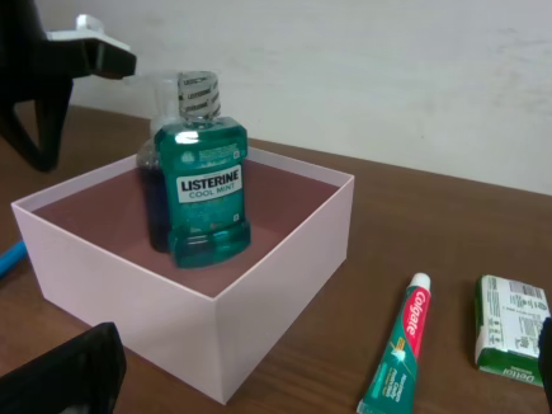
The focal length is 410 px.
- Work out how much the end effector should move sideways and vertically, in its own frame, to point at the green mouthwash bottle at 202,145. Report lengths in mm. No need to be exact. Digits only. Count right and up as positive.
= -98, -31
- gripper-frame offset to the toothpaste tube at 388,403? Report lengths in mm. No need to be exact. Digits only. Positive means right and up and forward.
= +43, -161, +113
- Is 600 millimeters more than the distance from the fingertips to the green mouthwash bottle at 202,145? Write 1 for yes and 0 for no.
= 1
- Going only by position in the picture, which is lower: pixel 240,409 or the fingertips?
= pixel 240,409
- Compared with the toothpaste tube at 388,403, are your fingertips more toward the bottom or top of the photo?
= top
